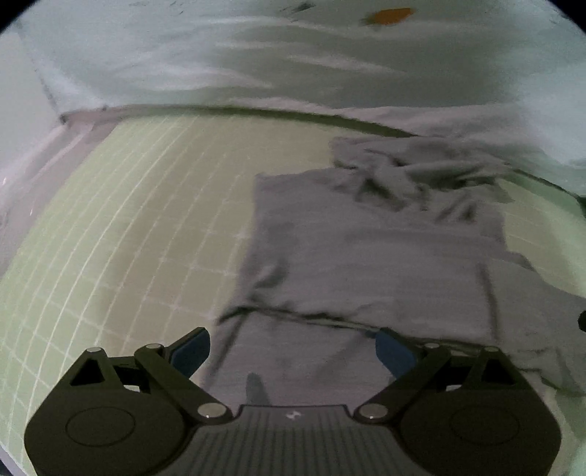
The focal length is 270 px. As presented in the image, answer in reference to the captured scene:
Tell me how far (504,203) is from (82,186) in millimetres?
696

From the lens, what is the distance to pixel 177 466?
1.53 inches

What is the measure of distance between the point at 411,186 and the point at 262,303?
0.740 ft

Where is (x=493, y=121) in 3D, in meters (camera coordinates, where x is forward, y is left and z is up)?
(0.309, -0.321, 0.231)

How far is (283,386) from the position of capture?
199mm

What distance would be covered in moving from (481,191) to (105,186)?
1.814ft

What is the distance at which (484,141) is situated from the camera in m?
0.336

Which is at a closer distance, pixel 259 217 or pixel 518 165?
pixel 259 217

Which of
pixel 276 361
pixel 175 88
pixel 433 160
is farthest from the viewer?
pixel 175 88

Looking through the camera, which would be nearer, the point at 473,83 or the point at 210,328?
the point at 210,328

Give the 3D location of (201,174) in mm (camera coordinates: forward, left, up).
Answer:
(344, 125, 122)

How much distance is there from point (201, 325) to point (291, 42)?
39.6 cm

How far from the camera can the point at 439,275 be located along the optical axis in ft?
0.787

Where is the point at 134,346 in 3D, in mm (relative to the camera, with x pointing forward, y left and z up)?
(219, 150, -78)

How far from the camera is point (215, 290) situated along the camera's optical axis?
25.2cm

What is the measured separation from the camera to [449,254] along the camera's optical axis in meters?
0.250

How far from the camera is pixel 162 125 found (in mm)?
432

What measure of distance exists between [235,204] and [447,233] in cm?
24.2

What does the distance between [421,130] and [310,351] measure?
1.241 feet

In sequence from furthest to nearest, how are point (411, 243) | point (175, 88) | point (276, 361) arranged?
point (175, 88) → point (411, 243) → point (276, 361)

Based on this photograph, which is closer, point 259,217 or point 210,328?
point 210,328

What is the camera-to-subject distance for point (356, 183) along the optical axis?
0.987 feet

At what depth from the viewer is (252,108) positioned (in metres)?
0.425
